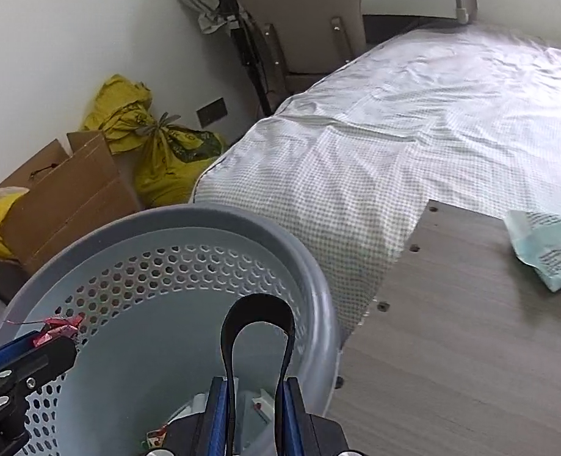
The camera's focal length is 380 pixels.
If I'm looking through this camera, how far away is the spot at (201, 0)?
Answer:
1.258 m
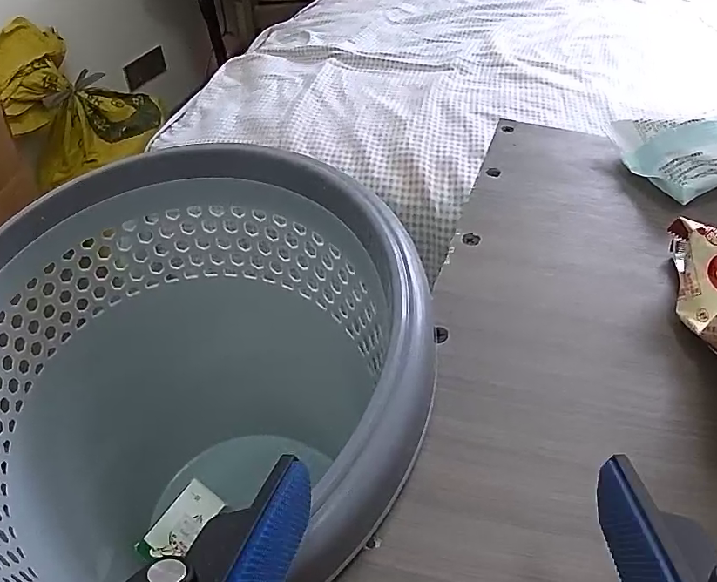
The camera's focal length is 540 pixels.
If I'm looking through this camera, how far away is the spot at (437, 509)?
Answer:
0.163 m
